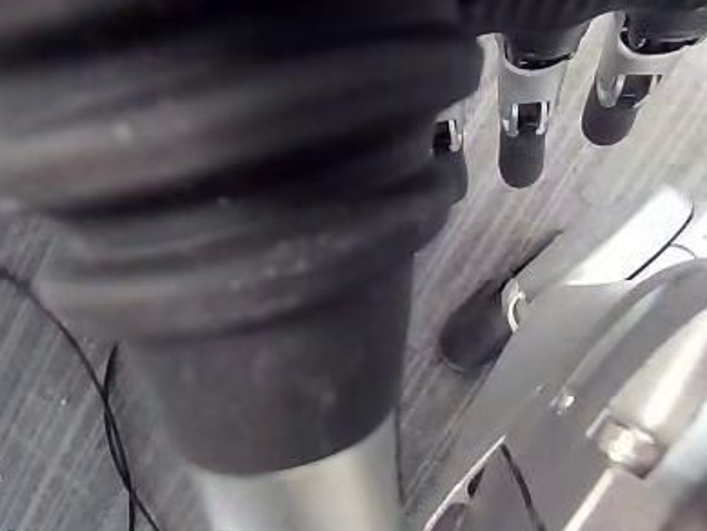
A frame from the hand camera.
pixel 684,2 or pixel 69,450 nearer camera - Pixel 684,2
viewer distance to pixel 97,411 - 71.1 cm
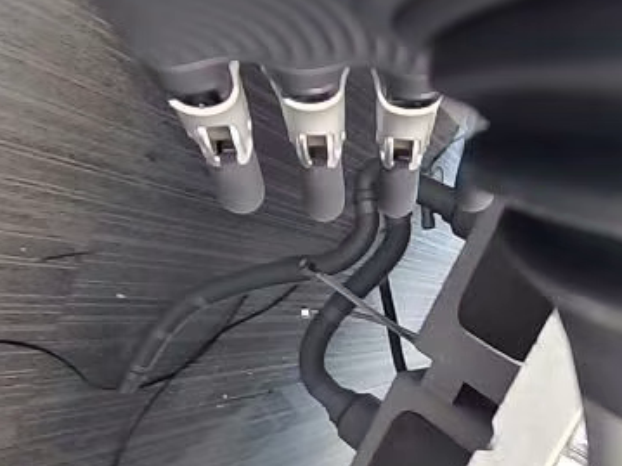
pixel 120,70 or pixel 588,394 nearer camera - Pixel 588,394
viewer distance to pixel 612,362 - 6.1 cm
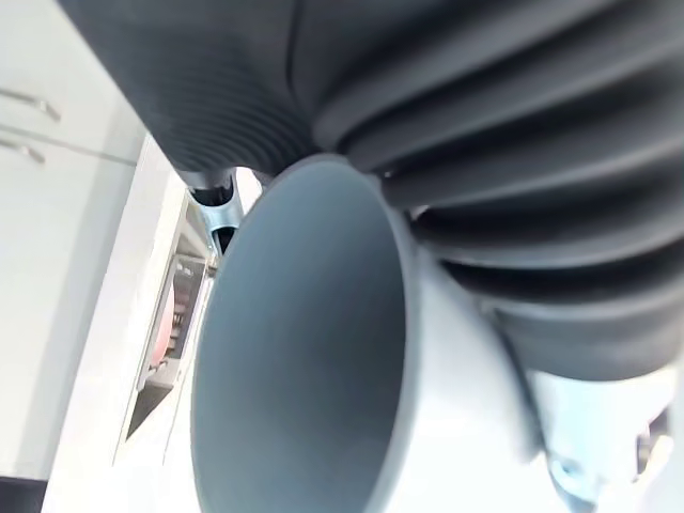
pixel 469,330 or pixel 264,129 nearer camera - Pixel 469,330
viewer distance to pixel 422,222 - 6.4 cm
